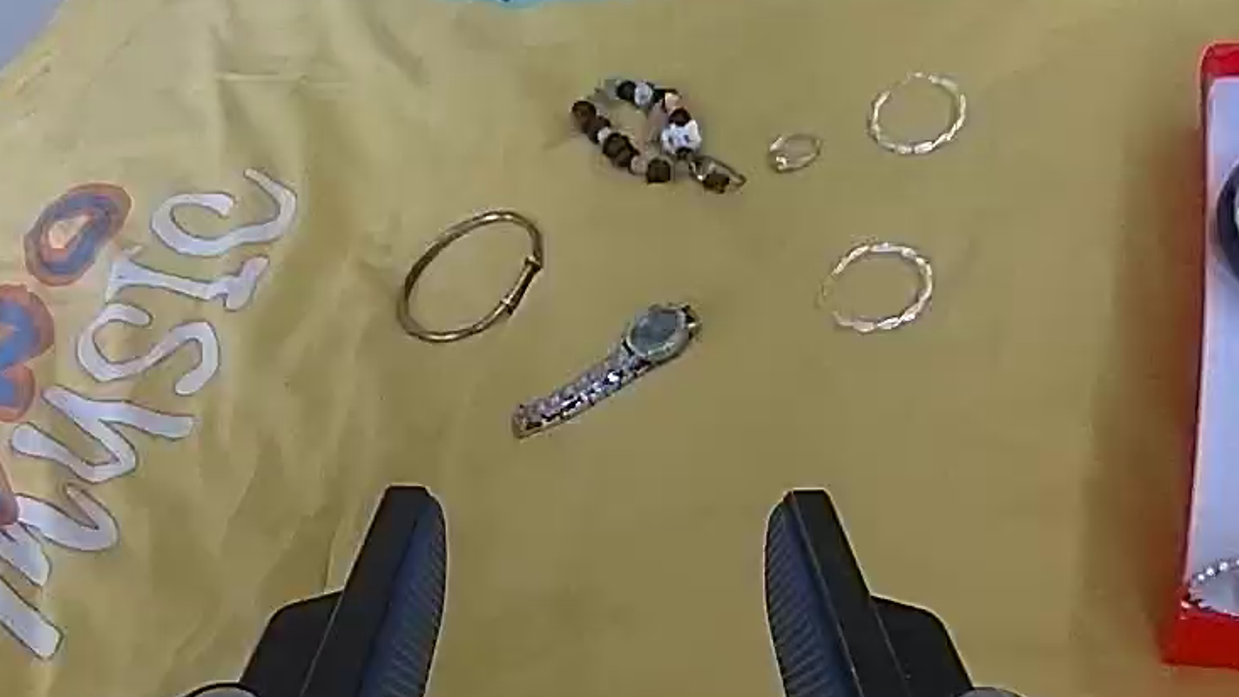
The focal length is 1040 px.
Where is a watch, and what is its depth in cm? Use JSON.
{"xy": [660, 329], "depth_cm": 37.7}
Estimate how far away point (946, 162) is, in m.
0.381
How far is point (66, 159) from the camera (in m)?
0.678
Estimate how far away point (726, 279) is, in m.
0.386
